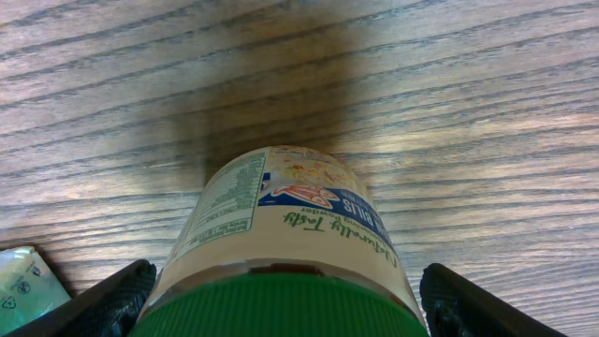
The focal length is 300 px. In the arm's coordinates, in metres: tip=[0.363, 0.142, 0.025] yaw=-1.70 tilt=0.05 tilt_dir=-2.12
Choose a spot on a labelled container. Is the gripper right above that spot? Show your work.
Labelled container: at (284, 268)
Where the gripper would land: (293, 220)
Error right in the image ≈ -0.004 m
Error up in the image ≈ 0.029 m (as if seen from straight overhead; perspective puts the point's pixel below the landing spot)
Image right, in the arm's axes = (cos(yaw), sin(yaw)) = (cos(-1.70), sin(-1.70)) = (-0.129, -0.992)
Image up, in the arm's axes = (-sin(yaw), cos(yaw)) = (0.992, -0.129)
Move = error right × image right + error up × image up = -0.004 × (-0.129, -0.992) + 0.029 × (0.992, -0.129) = (0.029, 0.000) m
Goal = tip + move = (0.363, 0.142) + (0.029, 0.000) = (0.392, 0.142) m
Distance to move = √(0.029² + 0.000²) = 0.029 m
Lined up (within 0.02 m)? 0.029 ≥ 0.02, so no
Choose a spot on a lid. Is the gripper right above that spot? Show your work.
Lid: at (253, 304)
Where the gripper would land: (293, 220)
Error right in the image ≈ -0.010 m
Error up in the image ≈ 0.027 m (as if seen from straight overhead; perspective puts the point's pixel below the landing spot)
Image right, in the arm's axes = (cos(yaw), sin(yaw)) = (cos(-1.70), sin(-1.70)) = (-0.129, -0.992)
Image up, in the arm's axes = (-sin(yaw), cos(yaw)) = (0.992, -0.129)
Move = error right × image right + error up × image up = -0.010 × (-0.129, -0.992) + 0.027 × (0.992, -0.129) = (0.028, 0.006) m
Goal = tip + move = (0.363, 0.142) + (0.028, 0.006) = (0.391, 0.148) m
Distance to move = √(0.028² + 0.006²) = 0.029 m
Lined up (within 0.02 m)? 0.029 ≥ 0.02, so no
